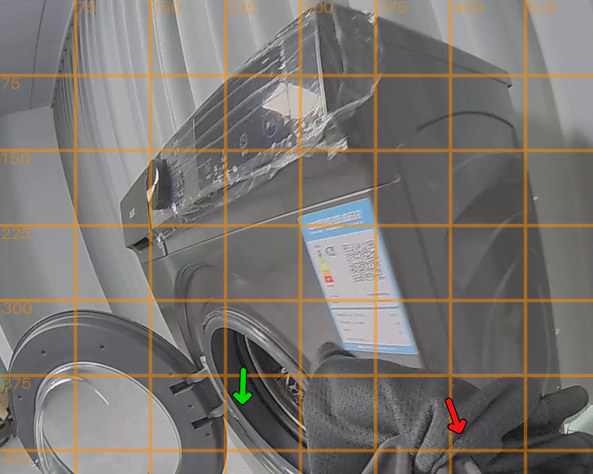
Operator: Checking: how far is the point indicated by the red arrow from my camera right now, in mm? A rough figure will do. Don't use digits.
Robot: sixty-eight millimetres
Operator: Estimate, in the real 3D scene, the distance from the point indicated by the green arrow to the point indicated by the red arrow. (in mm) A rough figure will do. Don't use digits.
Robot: five hundred eighty-eight millimetres
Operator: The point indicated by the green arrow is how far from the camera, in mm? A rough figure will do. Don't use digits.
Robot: five hundred eighty-four millimetres
